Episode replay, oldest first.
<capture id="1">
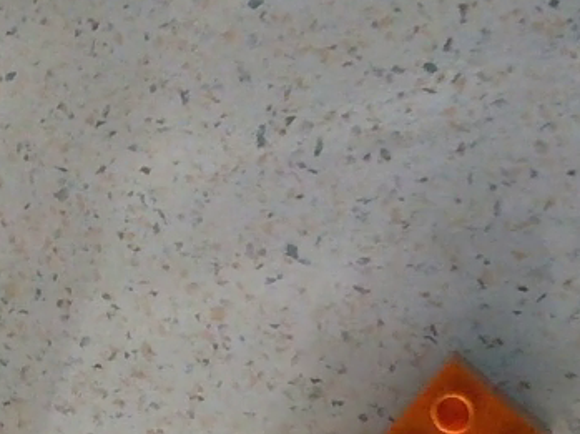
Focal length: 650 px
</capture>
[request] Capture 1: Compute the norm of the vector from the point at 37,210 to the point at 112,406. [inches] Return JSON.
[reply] {"answer_in": 2.4}
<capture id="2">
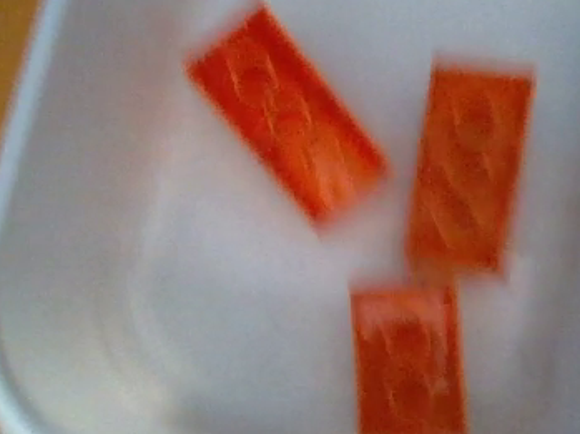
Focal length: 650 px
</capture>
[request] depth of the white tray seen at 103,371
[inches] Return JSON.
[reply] {"answer_in": 8.0}
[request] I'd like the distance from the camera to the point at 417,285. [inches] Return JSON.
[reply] {"answer_in": 8.1}
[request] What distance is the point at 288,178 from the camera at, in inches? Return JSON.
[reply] {"answer_in": 8.0}
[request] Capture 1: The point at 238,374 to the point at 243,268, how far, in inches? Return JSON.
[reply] {"answer_in": 1.1}
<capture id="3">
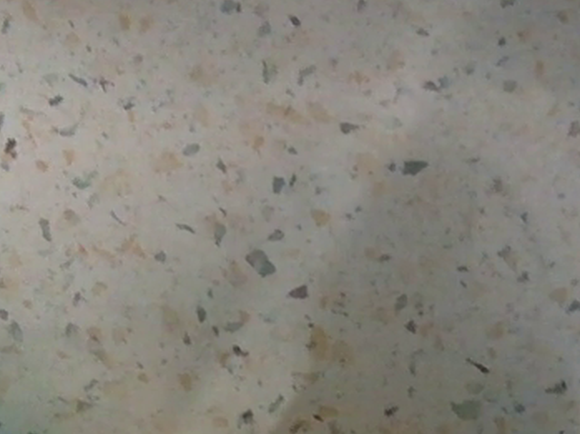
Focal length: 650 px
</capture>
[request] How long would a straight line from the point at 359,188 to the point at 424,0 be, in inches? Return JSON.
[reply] {"answer_in": 1.2}
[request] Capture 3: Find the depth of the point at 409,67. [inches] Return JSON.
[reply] {"answer_in": 4.0}
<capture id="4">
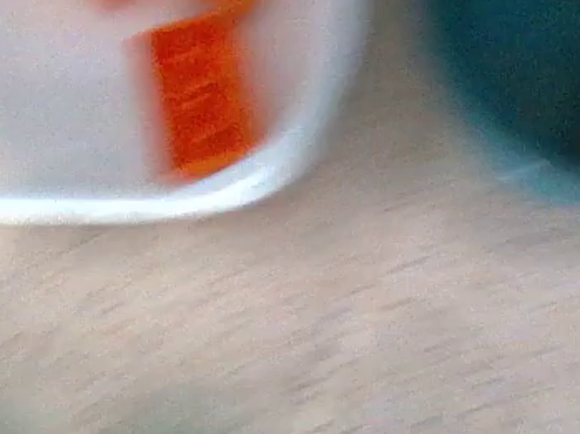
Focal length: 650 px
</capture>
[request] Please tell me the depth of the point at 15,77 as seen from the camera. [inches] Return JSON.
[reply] {"answer_in": 9.7}
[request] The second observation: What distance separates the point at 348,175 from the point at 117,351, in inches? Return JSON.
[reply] {"answer_in": 3.8}
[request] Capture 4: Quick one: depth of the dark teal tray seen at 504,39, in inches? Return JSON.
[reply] {"answer_in": 8.4}
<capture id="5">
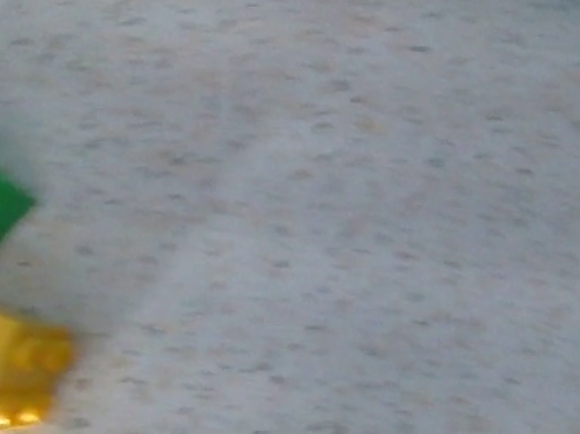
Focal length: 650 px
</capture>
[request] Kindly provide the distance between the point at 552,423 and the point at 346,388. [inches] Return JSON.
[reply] {"answer_in": 2.4}
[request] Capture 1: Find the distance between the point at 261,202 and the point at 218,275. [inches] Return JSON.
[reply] {"answer_in": 0.9}
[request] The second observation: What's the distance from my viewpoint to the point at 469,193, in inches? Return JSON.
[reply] {"answer_in": 7.5}
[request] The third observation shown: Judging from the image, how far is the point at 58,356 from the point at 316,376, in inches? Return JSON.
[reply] {"answer_in": 1.7}
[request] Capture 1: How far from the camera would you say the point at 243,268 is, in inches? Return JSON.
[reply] {"answer_in": 7.0}
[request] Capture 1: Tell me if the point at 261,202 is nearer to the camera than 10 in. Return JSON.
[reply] {"answer": true}
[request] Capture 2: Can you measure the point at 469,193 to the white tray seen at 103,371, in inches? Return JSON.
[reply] {"answer_in": 4.9}
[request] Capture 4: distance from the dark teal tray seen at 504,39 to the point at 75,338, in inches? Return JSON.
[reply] {"answer_in": 6.9}
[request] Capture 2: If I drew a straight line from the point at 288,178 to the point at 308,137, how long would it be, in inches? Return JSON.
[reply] {"answer_in": 0.6}
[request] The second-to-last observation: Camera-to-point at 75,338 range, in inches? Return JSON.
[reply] {"answer_in": 9.0}
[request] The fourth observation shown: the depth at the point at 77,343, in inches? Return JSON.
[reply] {"answer_in": 9.0}
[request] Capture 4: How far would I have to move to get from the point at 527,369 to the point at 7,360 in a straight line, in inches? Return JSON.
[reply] {"answer_in": 7.0}
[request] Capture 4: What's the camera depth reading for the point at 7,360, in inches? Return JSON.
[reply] {"answer_in": 9.1}
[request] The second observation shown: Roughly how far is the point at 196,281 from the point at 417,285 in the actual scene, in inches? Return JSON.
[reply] {"answer_in": 2.9}
